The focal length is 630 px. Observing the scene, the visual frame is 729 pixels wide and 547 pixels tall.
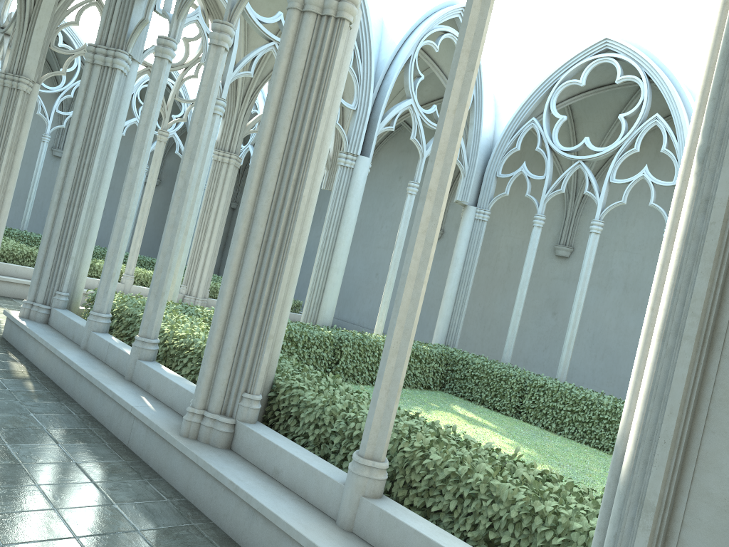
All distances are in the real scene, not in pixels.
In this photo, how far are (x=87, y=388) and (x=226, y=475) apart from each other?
2654 millimetres

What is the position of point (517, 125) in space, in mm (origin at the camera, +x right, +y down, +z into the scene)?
(3382, -3256, 13917)

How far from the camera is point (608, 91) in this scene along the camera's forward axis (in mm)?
15188

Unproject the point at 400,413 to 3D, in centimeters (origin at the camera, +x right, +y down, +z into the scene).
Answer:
(28, 110, 498)

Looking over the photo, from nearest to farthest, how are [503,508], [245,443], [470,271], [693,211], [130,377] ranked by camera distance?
[693,211] → [503,508] → [245,443] → [130,377] → [470,271]

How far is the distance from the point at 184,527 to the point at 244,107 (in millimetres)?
12177

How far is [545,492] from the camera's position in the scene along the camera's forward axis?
144 inches

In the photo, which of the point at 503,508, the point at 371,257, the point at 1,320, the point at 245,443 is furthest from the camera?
the point at 371,257

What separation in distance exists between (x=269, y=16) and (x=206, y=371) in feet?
36.5

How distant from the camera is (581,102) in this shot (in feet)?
52.2

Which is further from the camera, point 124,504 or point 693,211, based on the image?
point 124,504

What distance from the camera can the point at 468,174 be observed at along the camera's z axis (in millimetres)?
13768

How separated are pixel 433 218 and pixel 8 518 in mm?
3108

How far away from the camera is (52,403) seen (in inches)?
241

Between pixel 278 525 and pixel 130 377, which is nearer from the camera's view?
pixel 278 525

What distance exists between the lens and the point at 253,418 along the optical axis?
4890mm

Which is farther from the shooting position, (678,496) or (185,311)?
(185,311)

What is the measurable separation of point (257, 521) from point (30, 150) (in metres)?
23.6

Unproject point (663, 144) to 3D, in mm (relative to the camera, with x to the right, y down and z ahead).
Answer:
(5490, -2370, 11578)

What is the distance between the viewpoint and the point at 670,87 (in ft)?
37.8

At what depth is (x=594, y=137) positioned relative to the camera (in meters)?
16.3

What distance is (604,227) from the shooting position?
16522 millimetres

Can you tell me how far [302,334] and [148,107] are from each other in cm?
433
